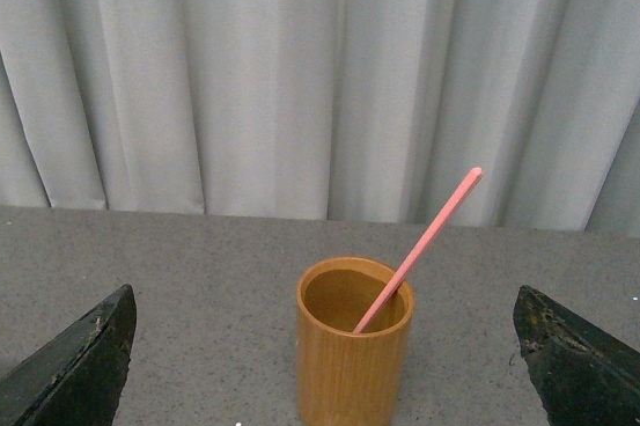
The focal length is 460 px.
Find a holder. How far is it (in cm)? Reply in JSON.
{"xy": [354, 365], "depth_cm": 30.6}
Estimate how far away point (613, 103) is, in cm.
54.0
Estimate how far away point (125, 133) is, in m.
0.58
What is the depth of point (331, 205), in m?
0.67
